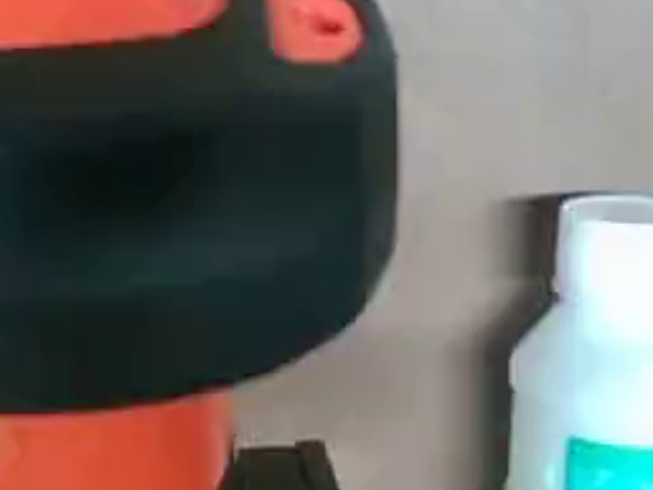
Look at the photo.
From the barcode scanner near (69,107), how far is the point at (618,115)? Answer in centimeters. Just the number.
18.9
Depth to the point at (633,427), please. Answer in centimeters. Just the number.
21.5
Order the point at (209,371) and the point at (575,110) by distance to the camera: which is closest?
point at (209,371)
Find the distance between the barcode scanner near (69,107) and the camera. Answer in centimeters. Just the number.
7.0
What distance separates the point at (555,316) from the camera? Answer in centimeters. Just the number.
22.8
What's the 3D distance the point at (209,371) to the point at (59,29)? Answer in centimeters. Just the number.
3.1
